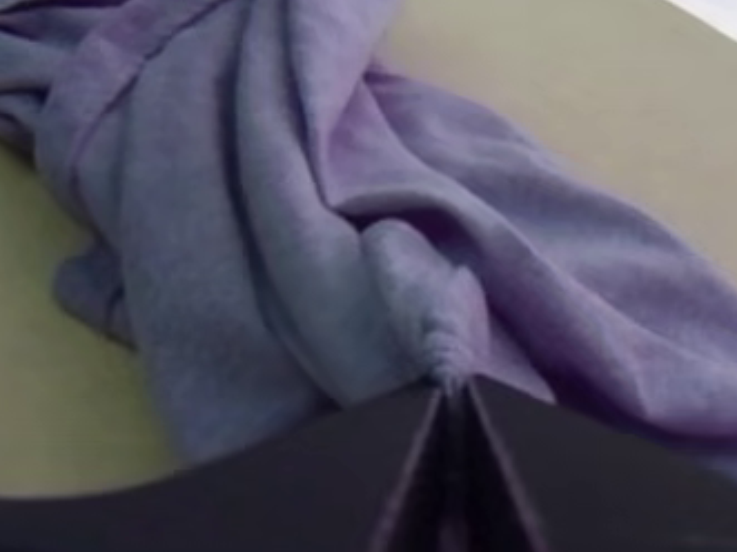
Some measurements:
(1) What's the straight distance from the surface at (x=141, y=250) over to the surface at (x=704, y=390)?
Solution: Around 12.2 cm, point to point.
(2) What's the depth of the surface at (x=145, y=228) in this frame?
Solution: Around 16.1 cm.
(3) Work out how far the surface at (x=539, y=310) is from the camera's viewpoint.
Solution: The surface at (x=539, y=310) sits about 14.0 cm away.
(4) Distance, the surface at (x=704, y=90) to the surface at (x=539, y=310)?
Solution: ~23.9 cm
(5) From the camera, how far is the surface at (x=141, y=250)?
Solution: 16.0 cm or so.
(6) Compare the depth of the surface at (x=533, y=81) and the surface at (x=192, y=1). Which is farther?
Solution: The surface at (x=533, y=81), by depth.
